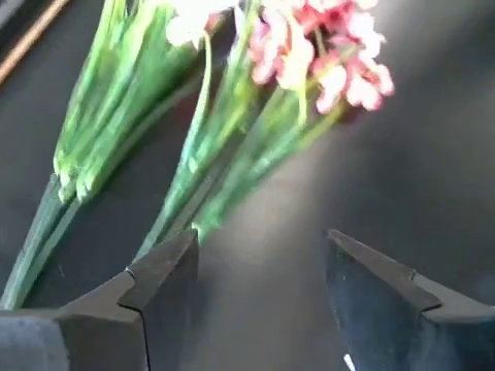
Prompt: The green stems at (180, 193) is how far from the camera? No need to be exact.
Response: About 19 cm

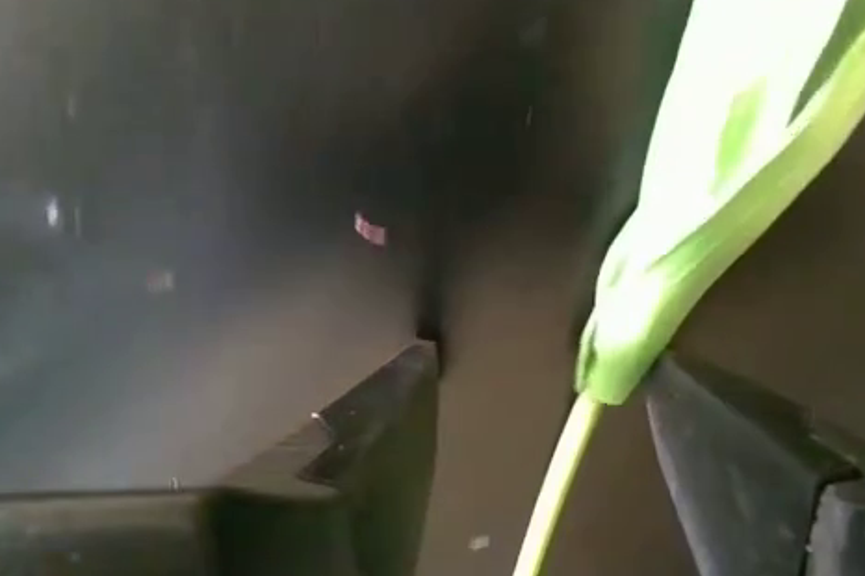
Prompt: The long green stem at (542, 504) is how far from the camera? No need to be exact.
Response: About 13 cm

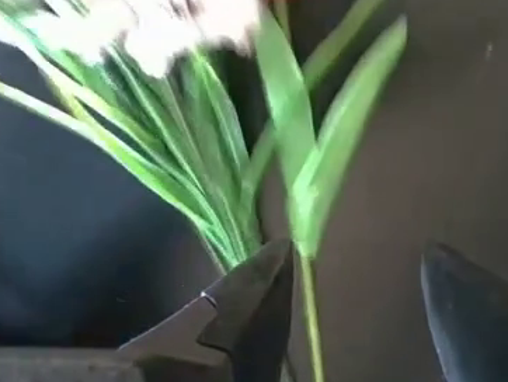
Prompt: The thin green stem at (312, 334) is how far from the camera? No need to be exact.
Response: About 22 cm

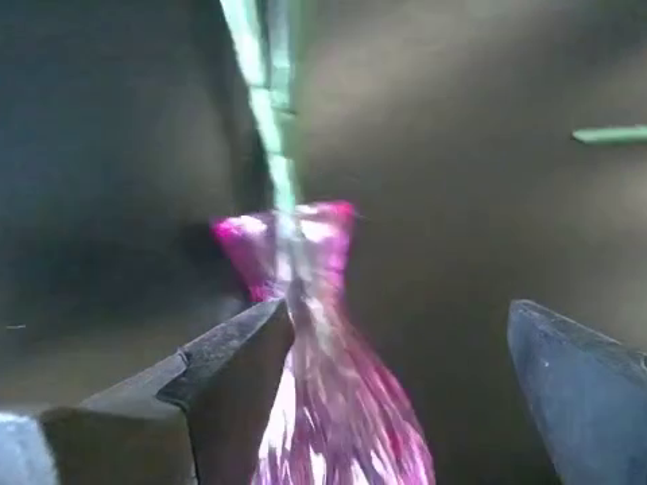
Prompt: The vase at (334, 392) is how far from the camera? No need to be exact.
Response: About 13 cm

